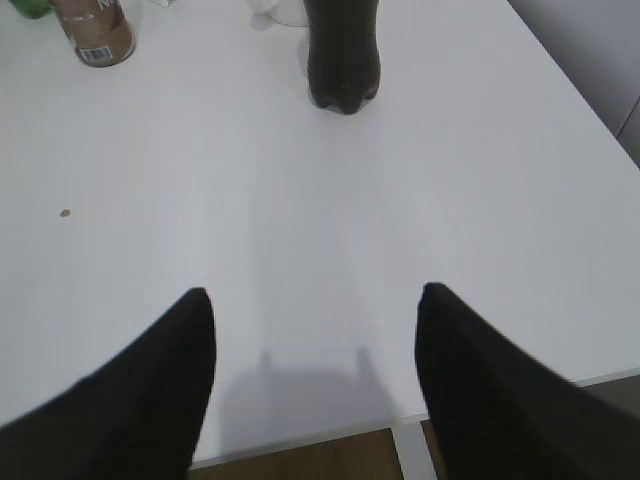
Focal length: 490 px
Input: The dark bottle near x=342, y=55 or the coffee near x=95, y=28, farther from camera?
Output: coffee
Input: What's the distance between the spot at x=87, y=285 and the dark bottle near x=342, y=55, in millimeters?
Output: 230
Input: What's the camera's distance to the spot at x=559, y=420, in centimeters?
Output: 6.9
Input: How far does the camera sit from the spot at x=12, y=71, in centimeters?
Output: 45.9
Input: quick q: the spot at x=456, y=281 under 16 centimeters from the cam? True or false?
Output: false
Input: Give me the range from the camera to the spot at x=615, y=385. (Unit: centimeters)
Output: 26.0
